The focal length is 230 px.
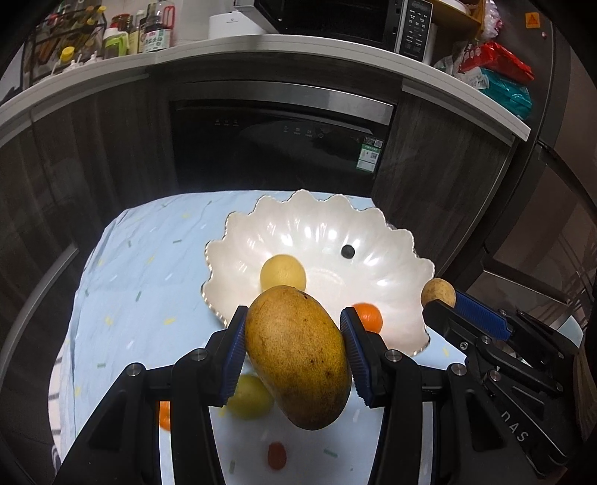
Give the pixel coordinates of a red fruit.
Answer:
(277, 455)

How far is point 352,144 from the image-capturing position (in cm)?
46.3

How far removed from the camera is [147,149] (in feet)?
1.70

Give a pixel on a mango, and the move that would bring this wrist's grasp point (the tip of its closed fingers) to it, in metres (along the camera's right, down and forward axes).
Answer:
[299, 358], offset (0.002, 0.009, -0.043)

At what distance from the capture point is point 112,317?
0.22 meters

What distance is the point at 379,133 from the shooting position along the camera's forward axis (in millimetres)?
426

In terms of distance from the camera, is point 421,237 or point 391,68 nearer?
point 391,68

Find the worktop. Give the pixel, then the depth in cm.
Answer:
(149, 261), 29.3 cm

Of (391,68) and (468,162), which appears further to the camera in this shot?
(468,162)

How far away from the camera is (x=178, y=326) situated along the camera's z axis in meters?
0.24

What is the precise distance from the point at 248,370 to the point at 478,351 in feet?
0.68

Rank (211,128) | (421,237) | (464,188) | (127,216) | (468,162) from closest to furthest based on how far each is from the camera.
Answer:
(127,216)
(468,162)
(464,188)
(211,128)
(421,237)

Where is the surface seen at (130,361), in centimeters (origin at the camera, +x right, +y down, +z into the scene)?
(-19.0, 12.4, 19.0)

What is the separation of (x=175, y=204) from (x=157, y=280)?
18.3 cm

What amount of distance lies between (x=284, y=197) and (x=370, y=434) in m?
0.42

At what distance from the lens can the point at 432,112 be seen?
0.35 metres

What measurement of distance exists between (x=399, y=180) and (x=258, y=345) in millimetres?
523

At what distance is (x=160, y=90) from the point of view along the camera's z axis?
1.438ft

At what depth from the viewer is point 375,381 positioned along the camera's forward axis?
66 millimetres

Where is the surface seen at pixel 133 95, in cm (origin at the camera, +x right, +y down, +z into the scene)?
(-41.8, -40.9, 36.9)
